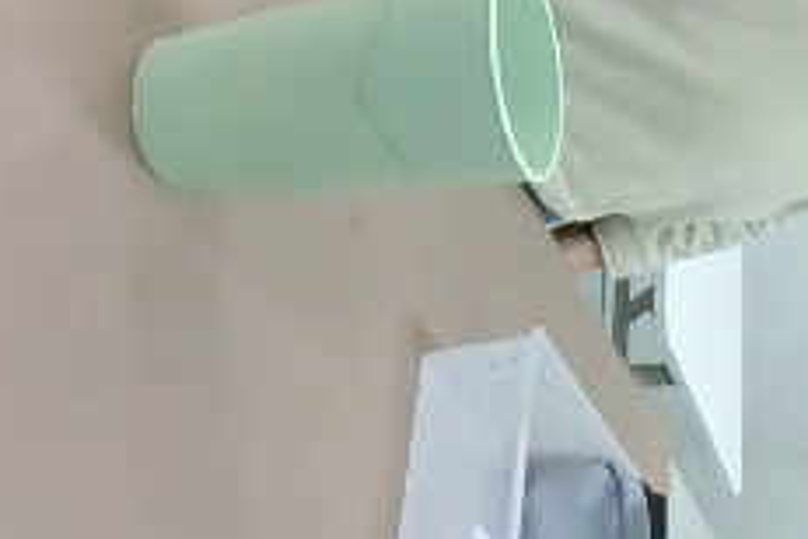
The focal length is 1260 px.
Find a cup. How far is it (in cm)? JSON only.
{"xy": [341, 96], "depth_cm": 45.6}
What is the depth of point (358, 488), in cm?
66.6
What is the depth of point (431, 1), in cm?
44.3
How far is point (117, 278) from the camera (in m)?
0.485
